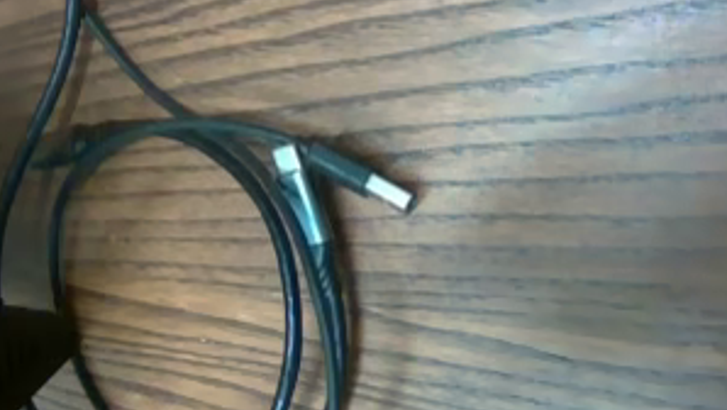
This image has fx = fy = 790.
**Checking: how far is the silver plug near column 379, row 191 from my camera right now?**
21.7 cm

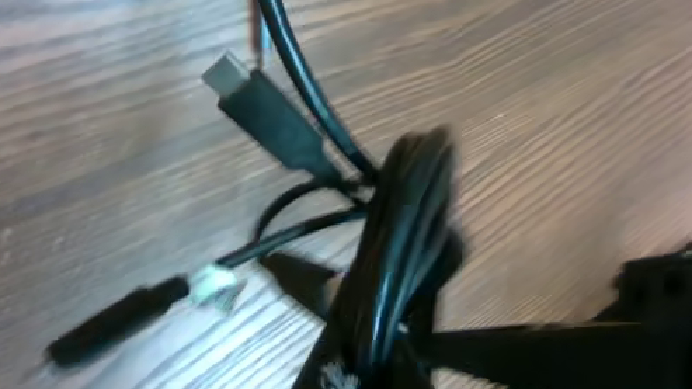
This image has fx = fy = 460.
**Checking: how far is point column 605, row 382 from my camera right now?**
9.6 cm

